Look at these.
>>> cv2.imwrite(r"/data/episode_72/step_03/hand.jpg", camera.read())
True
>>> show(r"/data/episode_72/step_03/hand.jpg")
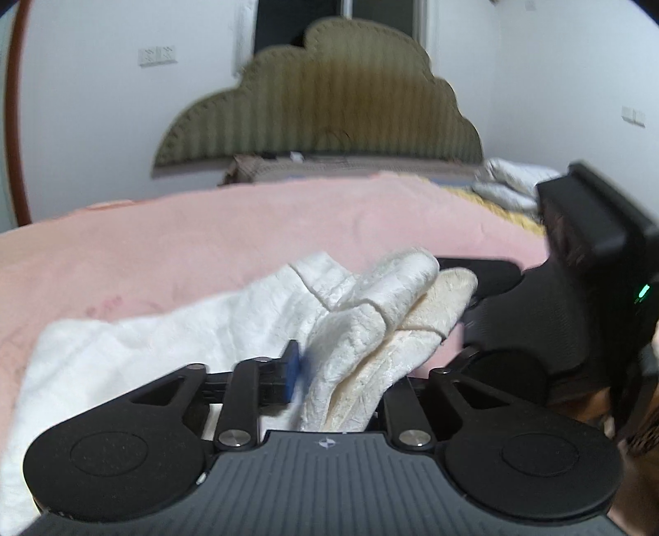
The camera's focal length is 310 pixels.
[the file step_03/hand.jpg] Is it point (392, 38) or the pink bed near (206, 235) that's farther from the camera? point (392, 38)
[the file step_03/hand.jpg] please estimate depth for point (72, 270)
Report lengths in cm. ~31.8 cm
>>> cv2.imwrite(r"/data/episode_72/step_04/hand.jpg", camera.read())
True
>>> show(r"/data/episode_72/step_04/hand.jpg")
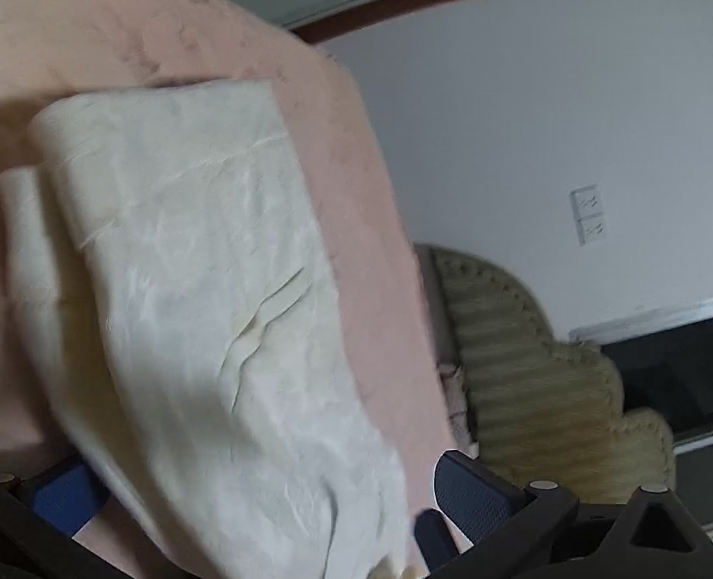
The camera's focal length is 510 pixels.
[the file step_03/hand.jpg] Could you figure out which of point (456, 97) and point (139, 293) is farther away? point (456, 97)
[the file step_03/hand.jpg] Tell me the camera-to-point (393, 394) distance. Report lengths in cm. ~8.0 cm
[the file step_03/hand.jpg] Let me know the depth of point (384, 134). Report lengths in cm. ~152.3 cm
